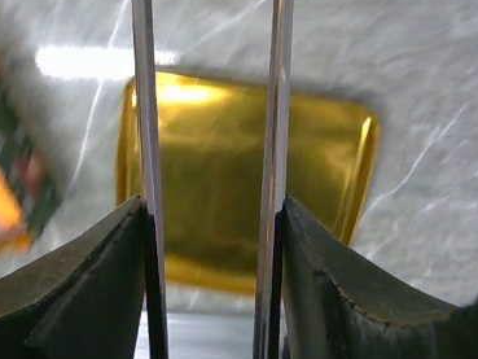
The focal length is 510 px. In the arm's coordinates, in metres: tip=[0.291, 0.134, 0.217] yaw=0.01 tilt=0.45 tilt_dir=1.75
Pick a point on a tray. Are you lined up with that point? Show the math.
Tray: pixel (211, 121)
Where the gripper would land: (252, 42)
Gap right in the picture ≈ -0.028 m
Gap up in the picture ≈ -0.057 m
Picture right, in the arm's axes = (cos(yaw), sin(yaw)) = (cos(0.01), sin(0.01)) = (1.000, 0.010)
Picture up, in the arm's axes = (-sin(yaw), cos(yaw)) = (-0.010, 1.000)
Move = gap right × picture right + gap up × picture up = -0.028 × (1.000, 0.010) + (-0.057) × (-0.010, 1.000) = (-0.027, -0.057) m
New position = tip + move = (0.291, 0.134) + (-0.027, -0.057) = (0.264, 0.077) m
Distance to move = √((-0.027)² + (-0.057)²) = 0.063 m
Lined up (within 0.02 m)? 0.063 ≥ 0.02, so no
